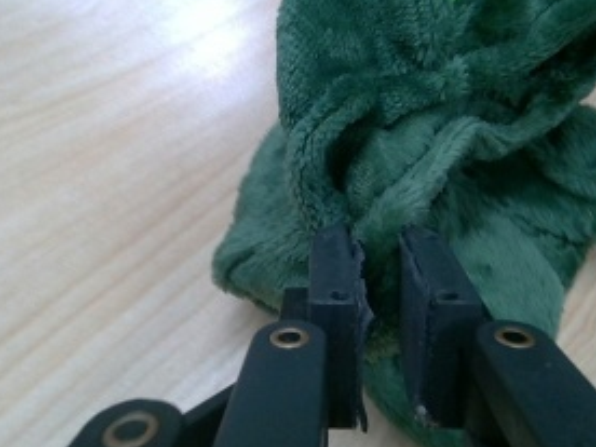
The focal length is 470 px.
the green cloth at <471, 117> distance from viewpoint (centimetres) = 11.2
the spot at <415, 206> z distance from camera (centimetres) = 9.7
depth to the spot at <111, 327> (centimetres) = 16.5
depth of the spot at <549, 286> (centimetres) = 13.2
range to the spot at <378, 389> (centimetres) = 12.0
